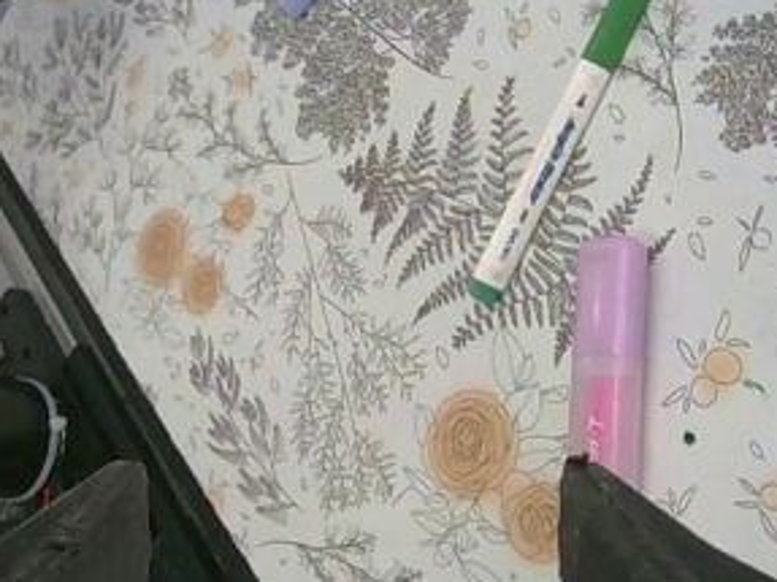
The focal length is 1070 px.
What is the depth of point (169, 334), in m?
0.518
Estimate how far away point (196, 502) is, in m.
0.485
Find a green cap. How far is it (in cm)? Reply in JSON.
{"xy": [613, 36], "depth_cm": 37.0}
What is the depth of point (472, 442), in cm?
39.1
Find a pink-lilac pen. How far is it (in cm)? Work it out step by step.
Position in the image: (613, 280)
Opposite edges: (575, 359), (645, 362)
Size in pixels = sqrt((645 - 575)^2 + (362 - 359)^2) = 70 px
Real size: about 2.2 cm
Distance from the camera = focal length * real size / size in pixels = 1070 * 2.2 / 70 = 33.6 cm
